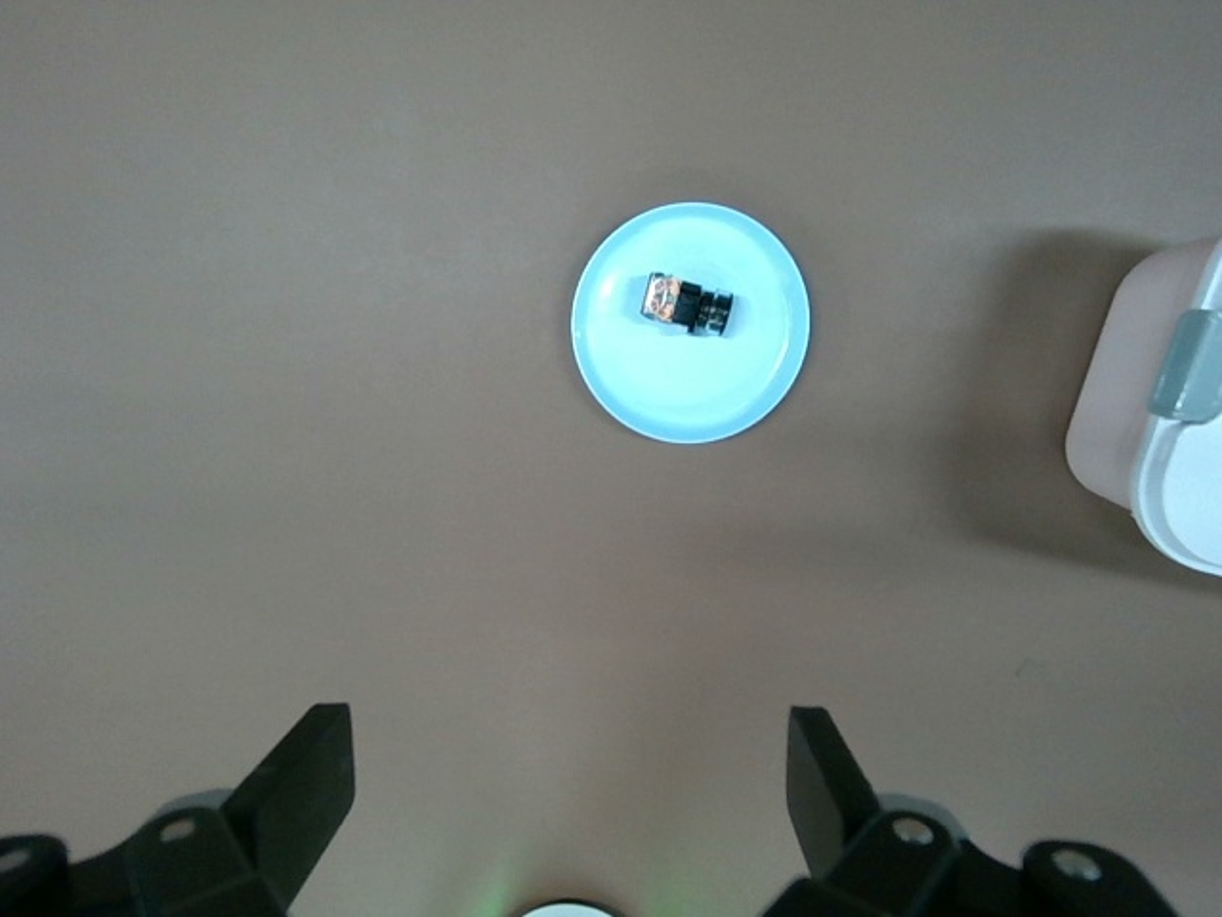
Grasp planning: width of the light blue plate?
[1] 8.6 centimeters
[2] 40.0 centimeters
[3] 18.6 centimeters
[3]
